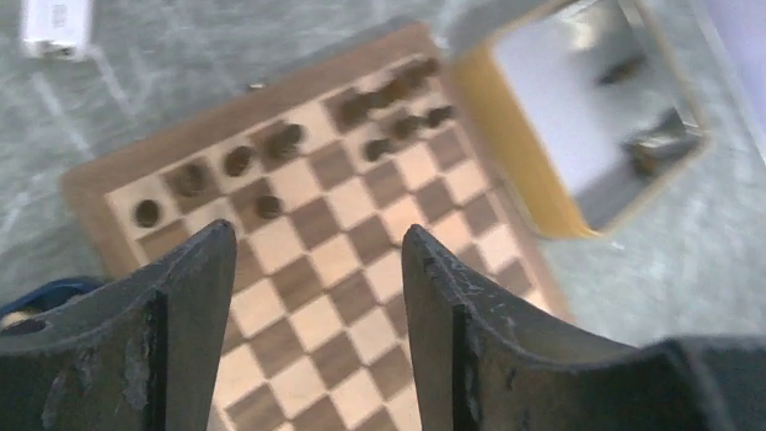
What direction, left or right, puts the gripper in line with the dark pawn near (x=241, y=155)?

Left

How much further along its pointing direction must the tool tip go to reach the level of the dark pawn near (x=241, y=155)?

About 14.7 cm

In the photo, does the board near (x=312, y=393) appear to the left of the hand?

Yep

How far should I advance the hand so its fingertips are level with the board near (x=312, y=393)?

About 2.4 cm

